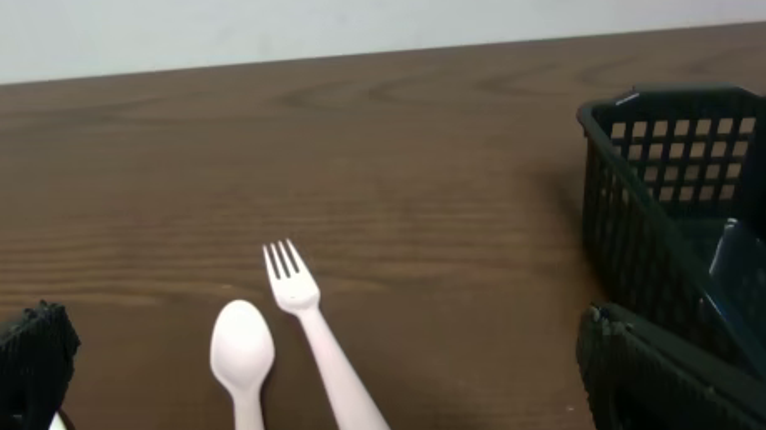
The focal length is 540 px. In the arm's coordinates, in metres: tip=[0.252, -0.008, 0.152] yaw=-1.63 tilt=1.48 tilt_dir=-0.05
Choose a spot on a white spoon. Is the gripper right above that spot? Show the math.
White spoon: at (241, 354)
Spot straight below the gripper: below the image
Gap right in the image ≈ -0.052 m
Gap up in the image ≈ 0.118 m
Image right, in the arm's axes = (cos(yaw), sin(yaw)) = (cos(-1.63), sin(-1.63)) = (-0.059, -0.998)
Image up, in the arm's axes = (-sin(yaw), cos(yaw)) = (0.998, -0.059)
Move = gap right × image right + gap up × image up = -0.052 × (-0.059, -0.998) + 0.118 × (0.998, -0.059) = (0.121, 0.045) m
Goal = tip + move = (0.252, -0.008) + (0.121, 0.045) = (0.373, 0.037) m
Distance to move = √(0.121² + 0.045²) = 0.129 m
Lined up (within 0.02 m)? 0.129 ≥ 0.02, so no
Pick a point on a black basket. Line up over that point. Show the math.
Black basket: at (685, 182)
Spot straight below the gripper: below the image
Gap right in the image ≈ 0.211 m
Gap up in the image ≈ 0.202 m
Image right, in the arm's axes = (cos(yaw), sin(yaw)) = (cos(-1.63), sin(-1.63)) = (-0.059, -0.998)
Image up, in the arm's axes = (-sin(yaw), cos(yaw)) = (0.998, -0.059)
Move = gap right × image right + gap up × image up = 0.211 × (-0.059, -0.998) + 0.202 × (0.998, -0.059) = (0.189, -0.222) m
Goal = tip + move = (0.252, -0.008) + (0.189, -0.222) = (0.441, -0.230) m
Distance to move = √(0.189² + (-0.222)²) = 0.292 m
Already lined up (within 0.02 m)? 0.292 ≥ 0.02, so no
